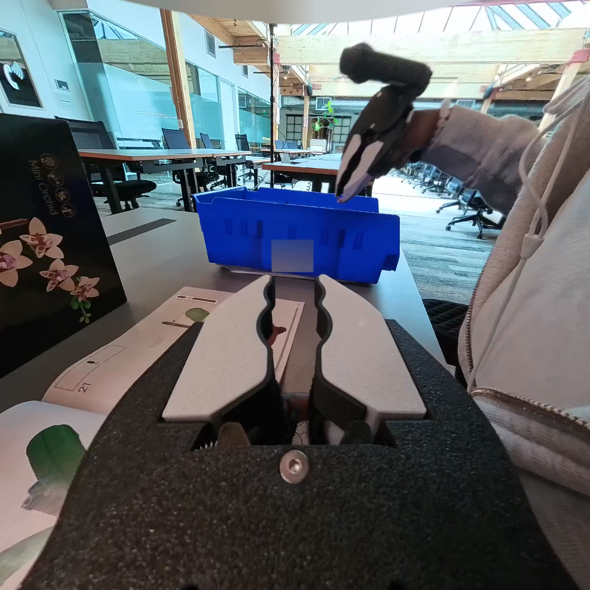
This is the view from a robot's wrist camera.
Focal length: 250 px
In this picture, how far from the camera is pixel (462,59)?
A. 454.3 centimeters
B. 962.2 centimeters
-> A
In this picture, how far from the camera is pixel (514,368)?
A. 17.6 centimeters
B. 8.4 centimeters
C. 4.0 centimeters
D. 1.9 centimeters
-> A
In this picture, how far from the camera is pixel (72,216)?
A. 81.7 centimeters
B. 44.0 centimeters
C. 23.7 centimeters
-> C
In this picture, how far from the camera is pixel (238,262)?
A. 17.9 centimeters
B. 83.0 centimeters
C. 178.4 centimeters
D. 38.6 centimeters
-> D
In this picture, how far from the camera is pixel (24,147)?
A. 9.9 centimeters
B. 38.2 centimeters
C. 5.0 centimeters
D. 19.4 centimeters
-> D
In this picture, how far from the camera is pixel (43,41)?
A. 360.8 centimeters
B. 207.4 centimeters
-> A
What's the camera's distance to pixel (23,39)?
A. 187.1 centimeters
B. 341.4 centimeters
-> B
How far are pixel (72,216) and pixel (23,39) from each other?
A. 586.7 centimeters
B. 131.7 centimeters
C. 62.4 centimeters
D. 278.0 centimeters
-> A
